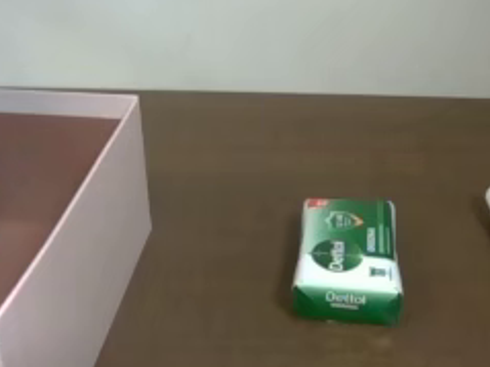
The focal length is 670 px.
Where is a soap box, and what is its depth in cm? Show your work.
Pixel: (345, 277)
Edge pixels: (298, 261), (396, 261)
Size in pixels = 396 − 298 = 98 px
Actual size ≈ 5.3 cm
Depth = focal length × actual size / size in pixels = 670 × 5.3 / 98 = 36.2 cm
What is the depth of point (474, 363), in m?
0.333
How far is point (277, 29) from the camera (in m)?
0.601
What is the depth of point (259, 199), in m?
0.463
